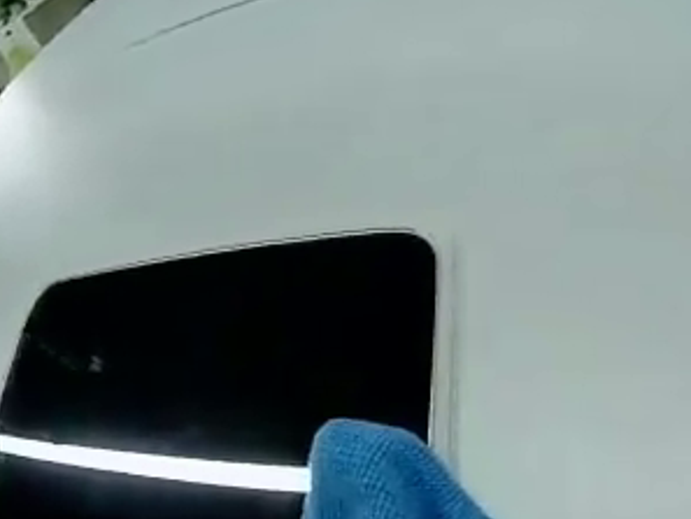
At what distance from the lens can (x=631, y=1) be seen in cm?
28.5

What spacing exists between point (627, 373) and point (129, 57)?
1.713 ft

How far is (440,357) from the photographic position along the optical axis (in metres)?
0.156

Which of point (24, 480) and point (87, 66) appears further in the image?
point (87, 66)

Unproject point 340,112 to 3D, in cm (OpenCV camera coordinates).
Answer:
(-0.3, -8.1, 26.2)

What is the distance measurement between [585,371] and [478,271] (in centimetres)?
5.4

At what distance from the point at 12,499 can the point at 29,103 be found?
54.4cm

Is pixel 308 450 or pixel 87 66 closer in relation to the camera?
pixel 308 450

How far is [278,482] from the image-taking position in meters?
0.145

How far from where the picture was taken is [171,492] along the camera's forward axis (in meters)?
0.154

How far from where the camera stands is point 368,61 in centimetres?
29.0

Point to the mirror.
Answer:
(217, 413)

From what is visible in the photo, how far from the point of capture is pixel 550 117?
0.219 meters

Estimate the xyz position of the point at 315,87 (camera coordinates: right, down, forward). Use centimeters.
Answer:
(-1.9, -10.6, 28.7)

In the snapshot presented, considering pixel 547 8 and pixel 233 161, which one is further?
pixel 547 8

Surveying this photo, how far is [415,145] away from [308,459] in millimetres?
151

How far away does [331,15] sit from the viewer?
1.164ft

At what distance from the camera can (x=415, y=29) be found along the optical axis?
0.305 m
